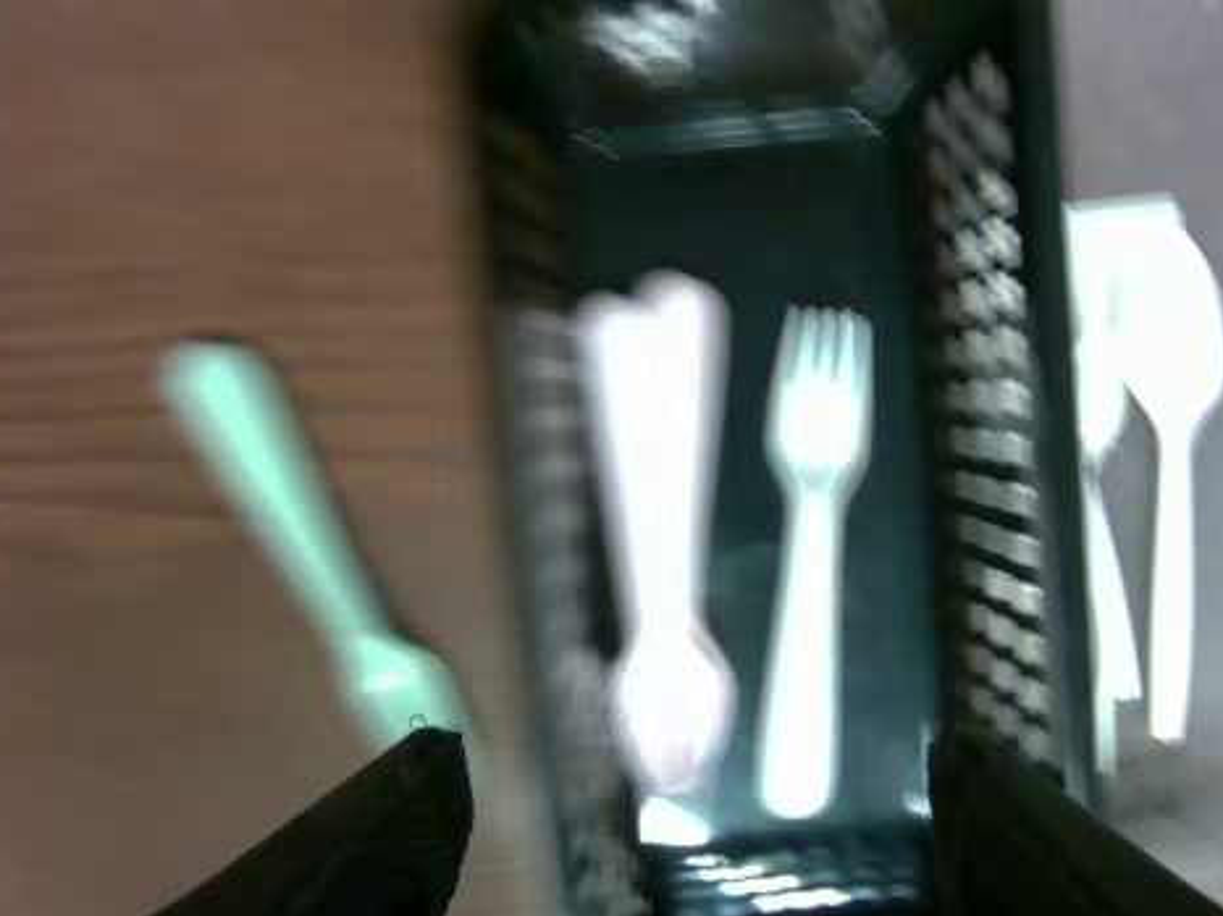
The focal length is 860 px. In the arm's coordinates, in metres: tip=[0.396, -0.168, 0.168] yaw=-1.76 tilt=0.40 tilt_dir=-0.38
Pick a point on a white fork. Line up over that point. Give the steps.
White fork: at (825, 358)
Going straight down, the gripper lands at: (638, 549)
Error right in the picture: about 0.057 m
Error up in the picture: about 0.059 m
Picture right, in the arm's axes = (cos(yaw), sin(yaw)) = (cos(-1.76), sin(-1.76)) = (-0.188, -0.982)
Picture up, in the arm's axes = (-sin(yaw), cos(yaw)) = (0.982, -0.188)
Move = error right * picture right + error up * picture up = 0.057 * (-0.188, -0.982) + 0.059 * (0.982, -0.188) = (0.047, -0.067) m
Target = tip + move = (0.396, -0.168) + (0.047, -0.067) = (0.443, -0.235) m
Distance to move = sqrt(0.047^2 + (-0.067)^2) = 0.082 m
Lined up already (within 0.02 m)? 0.082 >= 0.02, so no
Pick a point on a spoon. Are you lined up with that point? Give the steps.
Spoon: at (1169, 305)
Going straight down, the gripper lands at: (638, 549)
Error right in the picture: about 0.167 m
Error up in the picture: about 0.078 m
Picture right, in the arm's axes = (cos(yaw), sin(yaw)) = (cos(-1.76), sin(-1.76)) = (-0.188, -0.982)
Picture up, in the arm's axes = (-sin(yaw), cos(yaw)) = (0.982, -0.188)
Move = error right * picture right + error up * picture up = 0.167 * (-0.188, -0.982) + 0.078 * (0.982, -0.188) = (0.045, -0.179) m
Target = tip + move = (0.396, -0.168) + (0.045, -0.179) = (0.441, -0.347) m
Distance to move = sqrt(0.045^2 + (-0.179)^2) = 0.185 m
Lined up (within 0.02 m)? 0.185 >= 0.02, so no
